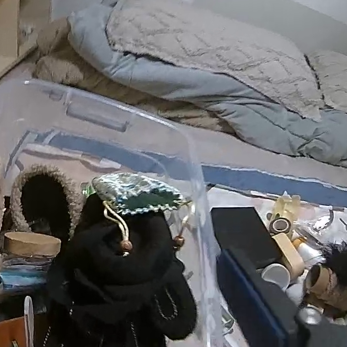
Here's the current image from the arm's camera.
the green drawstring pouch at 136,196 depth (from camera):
31.5 centimetres
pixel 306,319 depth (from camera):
7.6 centimetres
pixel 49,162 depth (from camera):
54.0 centimetres
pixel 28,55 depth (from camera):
93.9 centimetres
